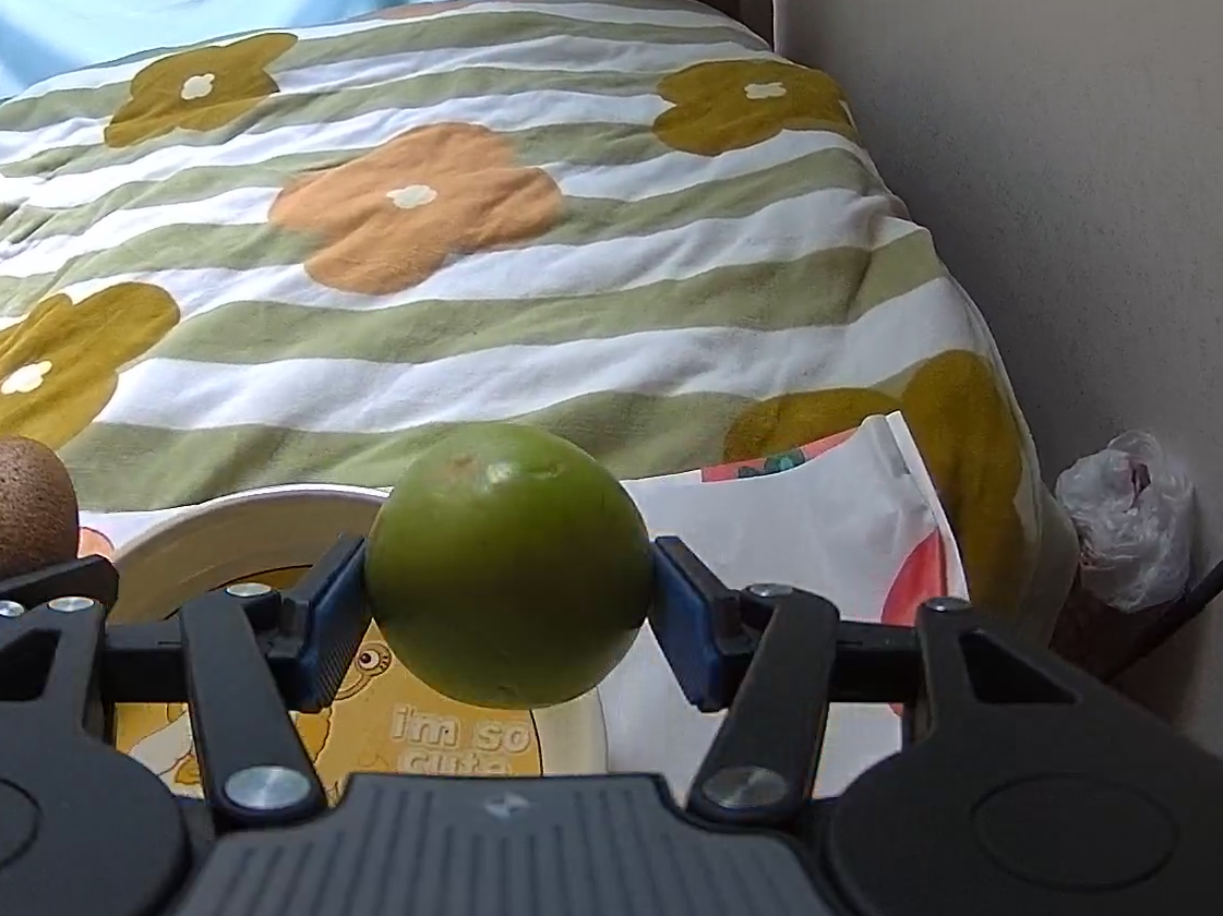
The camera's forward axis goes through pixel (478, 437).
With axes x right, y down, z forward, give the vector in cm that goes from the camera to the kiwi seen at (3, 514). (-12.1, 3.8, 17.0)
